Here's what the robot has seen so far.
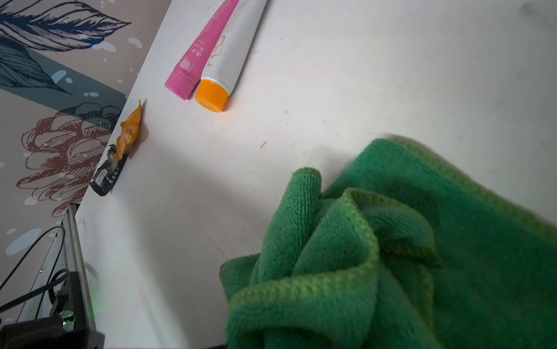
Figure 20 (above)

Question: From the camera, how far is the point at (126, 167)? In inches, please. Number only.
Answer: 12.8

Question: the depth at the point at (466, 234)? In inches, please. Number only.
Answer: 2.8

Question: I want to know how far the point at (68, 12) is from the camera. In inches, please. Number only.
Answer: 16.5

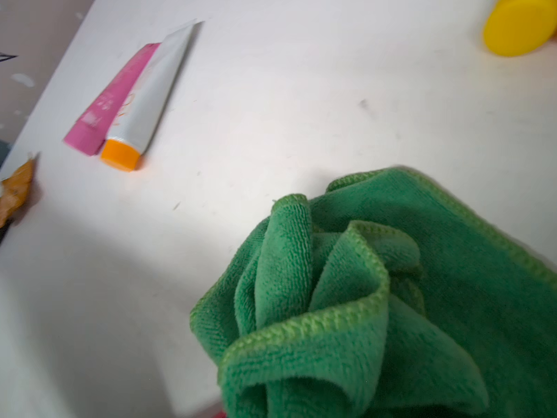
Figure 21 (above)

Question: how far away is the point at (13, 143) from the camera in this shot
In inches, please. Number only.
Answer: 18.0

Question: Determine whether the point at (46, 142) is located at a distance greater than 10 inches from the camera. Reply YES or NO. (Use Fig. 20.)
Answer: YES

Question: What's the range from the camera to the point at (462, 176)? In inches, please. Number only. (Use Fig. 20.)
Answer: 3.0

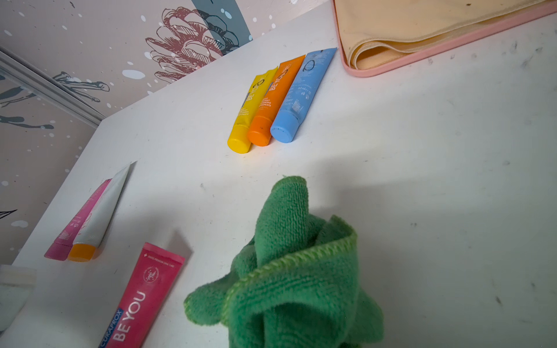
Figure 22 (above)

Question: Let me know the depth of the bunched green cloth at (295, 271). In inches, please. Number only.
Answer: 2.4

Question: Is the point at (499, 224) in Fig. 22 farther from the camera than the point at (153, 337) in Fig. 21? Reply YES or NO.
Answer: NO

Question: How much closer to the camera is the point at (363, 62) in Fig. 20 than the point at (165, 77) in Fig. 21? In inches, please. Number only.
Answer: 4.5

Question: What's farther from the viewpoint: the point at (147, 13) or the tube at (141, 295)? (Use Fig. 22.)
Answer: point at (147, 13)

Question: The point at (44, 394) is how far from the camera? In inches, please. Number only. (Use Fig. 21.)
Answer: 8.2

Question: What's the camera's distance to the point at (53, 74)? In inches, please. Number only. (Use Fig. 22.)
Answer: 20.6

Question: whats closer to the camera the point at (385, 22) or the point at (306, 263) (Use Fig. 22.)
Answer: point at (306, 263)

